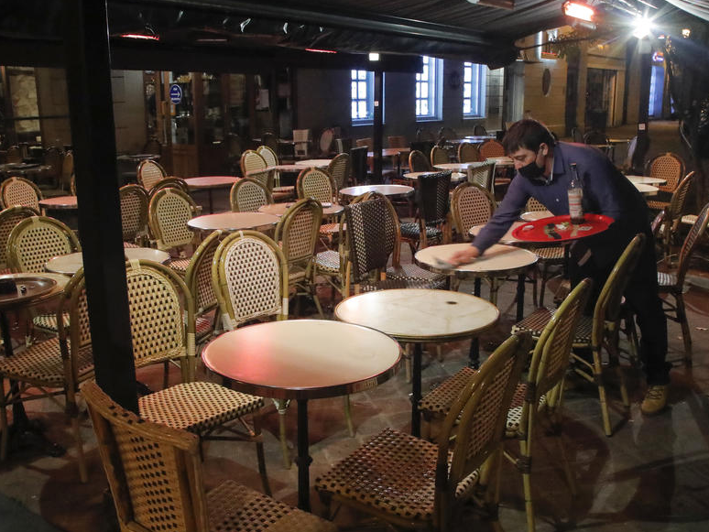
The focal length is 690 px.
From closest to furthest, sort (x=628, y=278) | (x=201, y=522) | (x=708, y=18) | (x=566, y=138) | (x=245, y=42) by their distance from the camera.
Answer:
(x=201, y=522)
(x=628, y=278)
(x=708, y=18)
(x=245, y=42)
(x=566, y=138)

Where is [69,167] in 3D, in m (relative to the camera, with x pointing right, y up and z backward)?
(-4.07, 1.41, -10.09)

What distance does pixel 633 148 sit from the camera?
10.6 meters

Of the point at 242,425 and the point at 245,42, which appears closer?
the point at 242,425

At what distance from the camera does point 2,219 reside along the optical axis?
15.3 ft

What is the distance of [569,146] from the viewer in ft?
12.6

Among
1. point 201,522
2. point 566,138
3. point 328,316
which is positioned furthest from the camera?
point 566,138

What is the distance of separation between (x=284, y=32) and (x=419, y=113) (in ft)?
38.6

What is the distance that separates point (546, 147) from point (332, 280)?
246 centimetres

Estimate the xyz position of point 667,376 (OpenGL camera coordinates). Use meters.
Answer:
(1.78, -0.63, -3.83)

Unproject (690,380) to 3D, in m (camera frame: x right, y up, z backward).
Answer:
(2.10, -0.72, -4.22)

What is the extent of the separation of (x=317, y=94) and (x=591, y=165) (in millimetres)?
11347

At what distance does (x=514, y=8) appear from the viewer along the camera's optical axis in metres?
7.92

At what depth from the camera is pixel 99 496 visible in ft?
10.1

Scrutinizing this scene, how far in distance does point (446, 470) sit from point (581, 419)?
6.68 ft

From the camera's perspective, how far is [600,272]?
3.83 m

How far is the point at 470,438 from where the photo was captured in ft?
6.56

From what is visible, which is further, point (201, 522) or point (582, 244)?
point (582, 244)

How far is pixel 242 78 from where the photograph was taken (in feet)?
44.0

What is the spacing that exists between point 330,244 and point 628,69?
25661 mm

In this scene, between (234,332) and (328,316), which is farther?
(328,316)

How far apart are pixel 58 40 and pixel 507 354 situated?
5.12 metres

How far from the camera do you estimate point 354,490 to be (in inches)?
85.6
